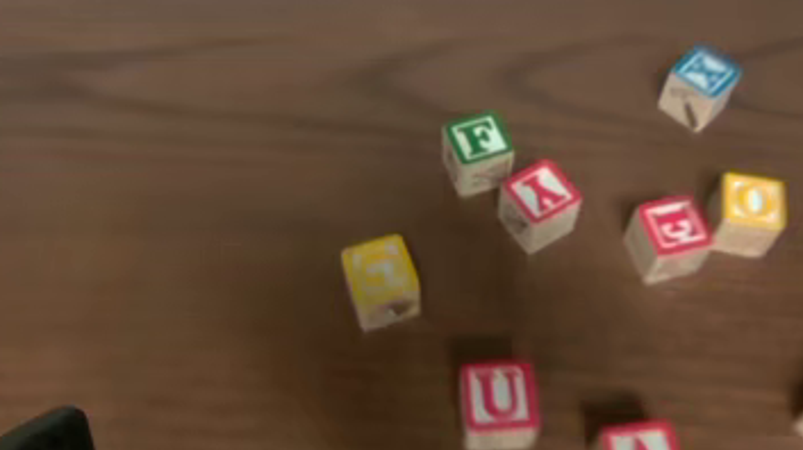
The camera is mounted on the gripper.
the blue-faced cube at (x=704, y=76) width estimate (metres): 0.034
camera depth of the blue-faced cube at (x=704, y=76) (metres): 0.416
